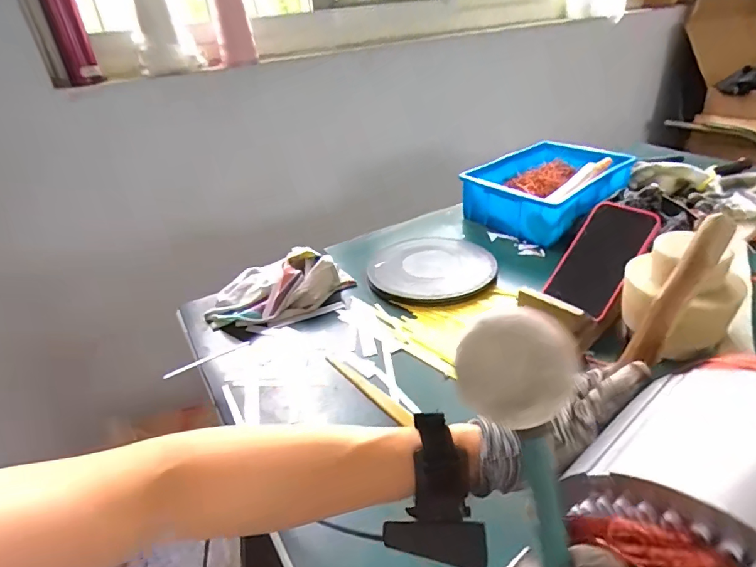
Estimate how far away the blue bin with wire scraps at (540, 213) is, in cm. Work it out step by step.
Endpoints: (461, 173), (604, 200)
Real size ≈ 27.5 cm
Size in the image = √((604 - 461)² + (200 - 173)²) = 146 px
Focal length ≈ 460 px
Distance = focal length · real size / size in the image = 460 · 27.5 / 146 = 86.6 cm
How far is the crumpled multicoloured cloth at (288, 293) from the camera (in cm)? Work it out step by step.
Endpoints: (207, 323), (338, 264)
Real size ≈ 20.7 cm
Size in the image = √((338 - 207)² + (323 - 264)²) = 144 px
Distance = focal length · real size / size in the image = 460 · 20.7 / 144 = 66.1 cm
